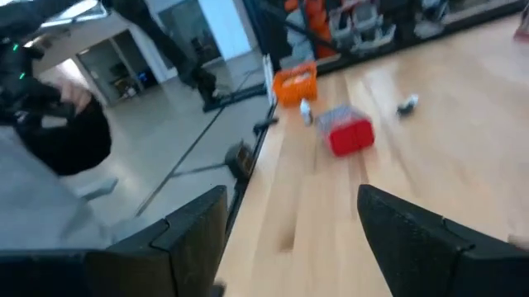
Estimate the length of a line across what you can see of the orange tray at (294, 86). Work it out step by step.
Actual size ≈ 10.1 cm
Opposite edges: (275, 92), (316, 79)
Size in the image = √((316 - 275)² + (92 - 79)²) = 43 px
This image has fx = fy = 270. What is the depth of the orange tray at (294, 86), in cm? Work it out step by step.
Distance from the camera = focal length × actual size / size in the image = 270 × 10.1 / 43 = 63.4 cm
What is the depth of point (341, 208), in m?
0.323
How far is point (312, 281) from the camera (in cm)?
25.7
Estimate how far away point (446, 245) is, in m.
0.060
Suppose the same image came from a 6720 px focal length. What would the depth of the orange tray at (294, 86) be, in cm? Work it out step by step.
Distance from the camera = focal length × actual size / size in the image = 6720 × 10.1 / 43 = 1578.4 cm
